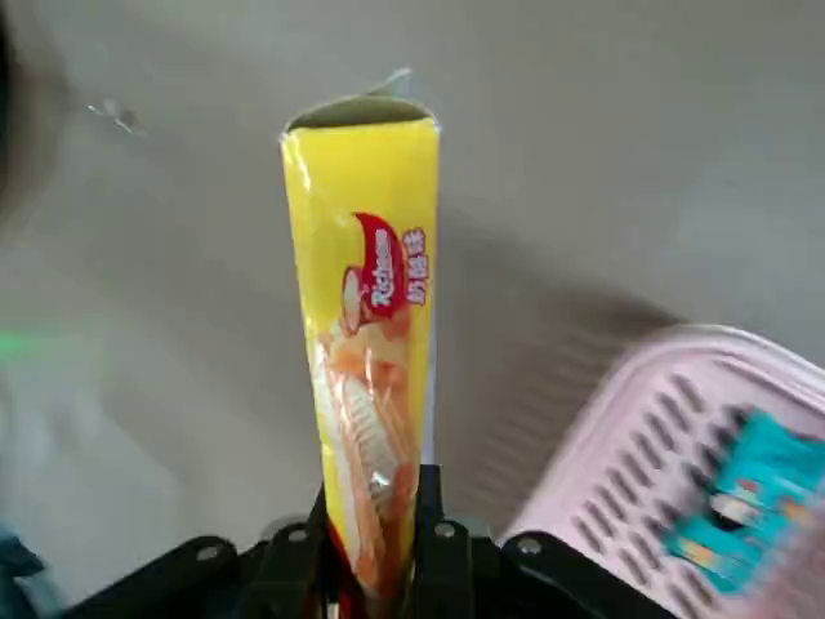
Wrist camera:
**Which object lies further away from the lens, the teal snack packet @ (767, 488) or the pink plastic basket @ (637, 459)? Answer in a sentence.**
Ranking the teal snack packet @ (767, 488) and the pink plastic basket @ (637, 459) by depth, the farther comes out as the pink plastic basket.

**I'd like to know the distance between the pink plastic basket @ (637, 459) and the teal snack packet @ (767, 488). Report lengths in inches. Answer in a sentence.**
Measured in 3D, the distance from the pink plastic basket @ (637, 459) to the teal snack packet @ (767, 488) is 3.4 inches.

